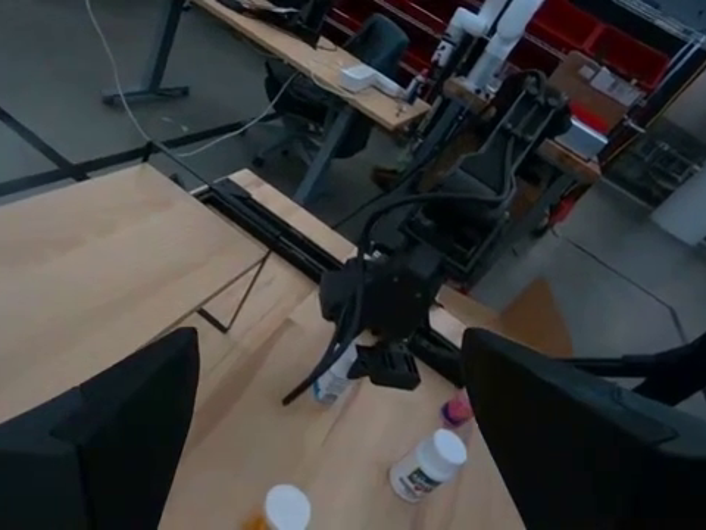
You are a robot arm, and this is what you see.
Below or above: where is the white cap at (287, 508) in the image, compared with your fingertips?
below
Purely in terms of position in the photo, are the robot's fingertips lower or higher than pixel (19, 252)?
lower
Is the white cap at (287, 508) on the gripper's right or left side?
left
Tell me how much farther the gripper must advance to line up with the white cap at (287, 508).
approx. 23.7 cm
